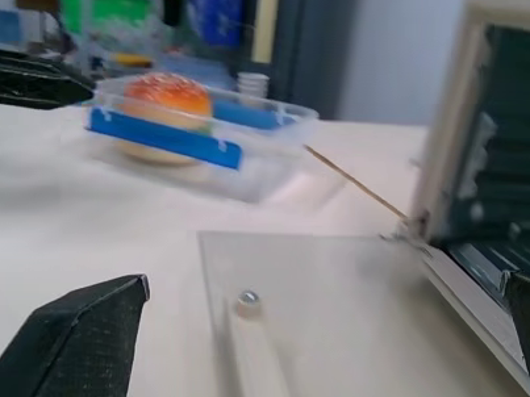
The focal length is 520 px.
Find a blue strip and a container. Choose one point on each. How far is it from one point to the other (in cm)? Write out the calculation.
Blue strip: pixel (174, 140), depth ≈ 42.1 cm
Container: pixel (247, 149), depth ≈ 43.8 cm
Offset in the image plane ≈ 5.8 cm
Depth offset = 43.8 - 42.1 = 1.7 cm
Distance = √(offset in the image plane² + depth offset²) = √(5.8² + 1.7²) = 6.0 cm
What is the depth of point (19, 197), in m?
0.389
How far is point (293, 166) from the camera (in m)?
0.556
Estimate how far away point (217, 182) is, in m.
0.479
